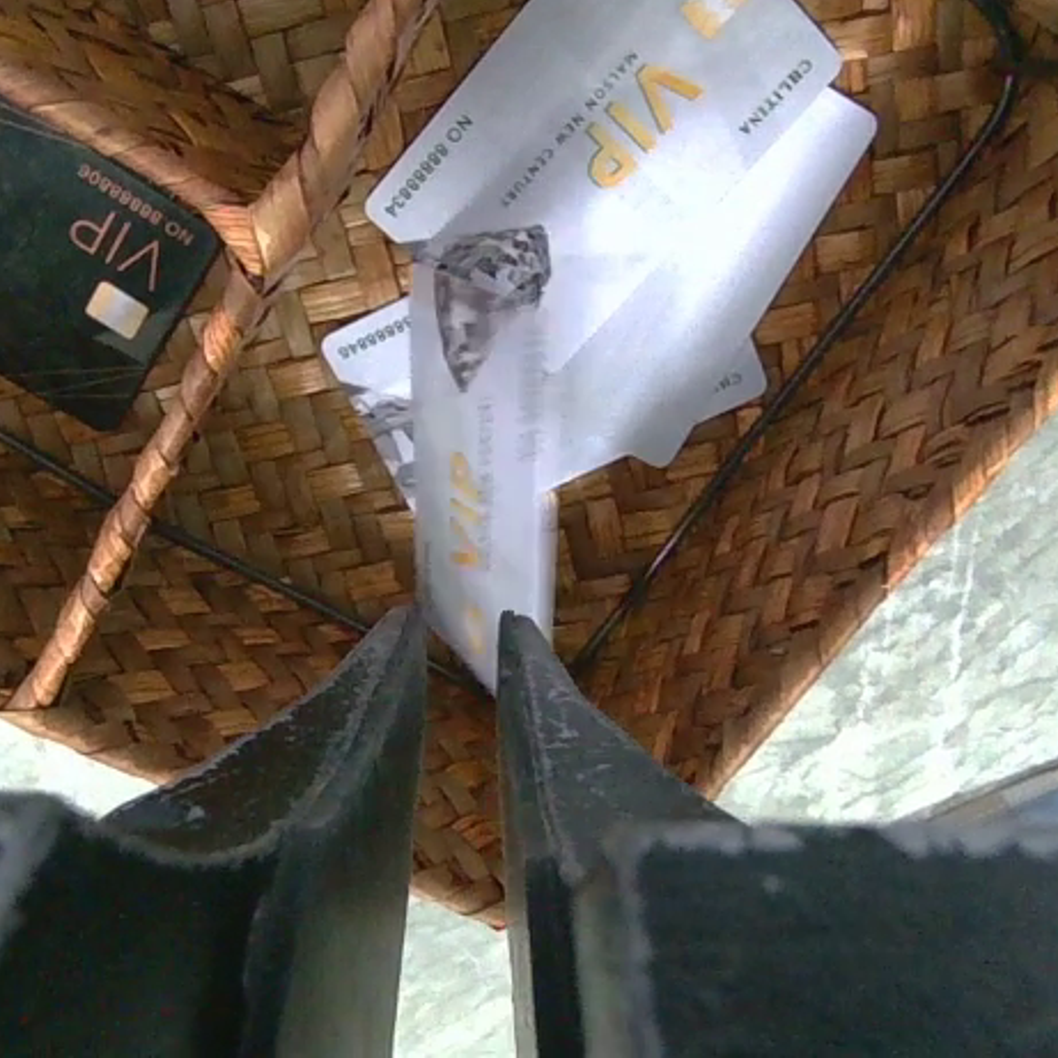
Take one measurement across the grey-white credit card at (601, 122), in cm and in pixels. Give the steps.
Real size ≈ 5.3 cm
Endpoints: (503, 36), (707, 214)
Size in pixels = √((707 − 503)² + (214 − 36)²) = 271 px
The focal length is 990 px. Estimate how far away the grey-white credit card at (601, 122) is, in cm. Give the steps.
Depth = focal length × real size / size in pixels = 990 × 5.3 / 271 = 19.4 cm
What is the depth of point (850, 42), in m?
0.193
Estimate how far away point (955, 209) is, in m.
0.200
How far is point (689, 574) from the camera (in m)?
0.223
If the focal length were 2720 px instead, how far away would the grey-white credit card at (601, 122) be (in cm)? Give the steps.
Depth = focal length × real size / size in pixels = 2720 × 5.3 / 271 = 53.2 cm
